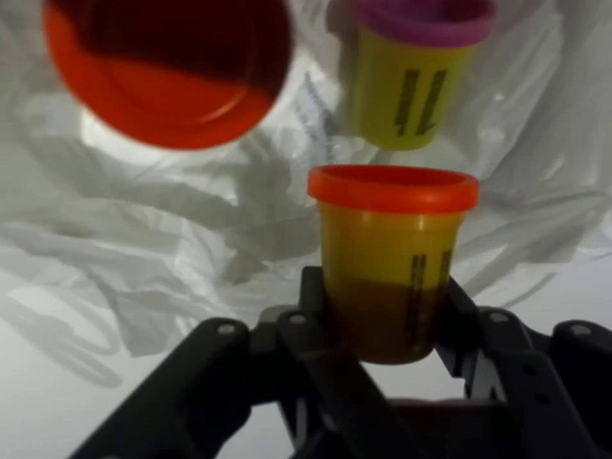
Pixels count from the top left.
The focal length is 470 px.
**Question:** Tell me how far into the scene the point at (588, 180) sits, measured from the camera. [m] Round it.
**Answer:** Around 0.20m

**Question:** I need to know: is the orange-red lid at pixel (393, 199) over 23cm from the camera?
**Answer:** Nope

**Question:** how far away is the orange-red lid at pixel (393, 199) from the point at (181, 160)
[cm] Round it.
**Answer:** Around 12cm

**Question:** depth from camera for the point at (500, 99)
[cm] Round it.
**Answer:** Around 20cm

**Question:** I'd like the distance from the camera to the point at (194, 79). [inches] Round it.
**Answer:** Around 3in

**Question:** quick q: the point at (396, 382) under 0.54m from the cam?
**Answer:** Yep

